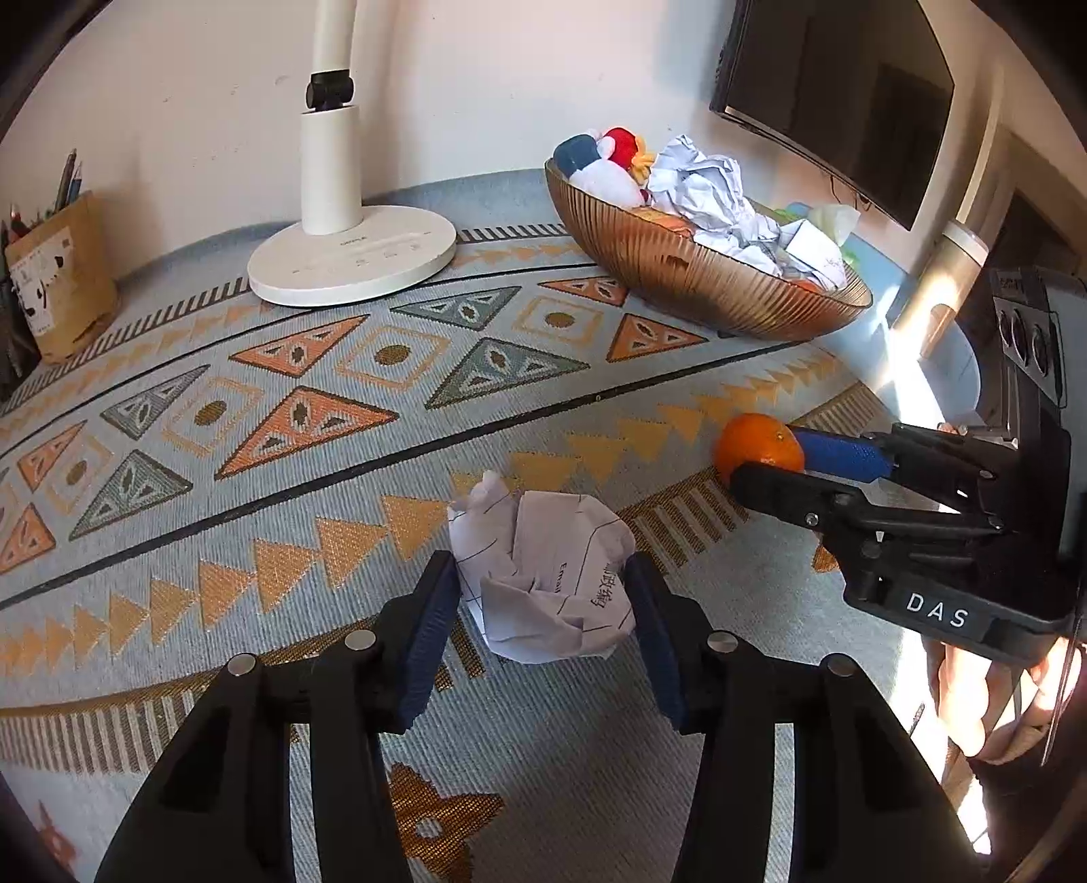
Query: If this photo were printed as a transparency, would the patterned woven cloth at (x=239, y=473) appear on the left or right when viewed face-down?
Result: right
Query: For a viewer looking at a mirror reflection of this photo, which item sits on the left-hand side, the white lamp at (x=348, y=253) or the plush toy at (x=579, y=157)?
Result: the plush toy
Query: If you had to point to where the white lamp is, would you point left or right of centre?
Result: left
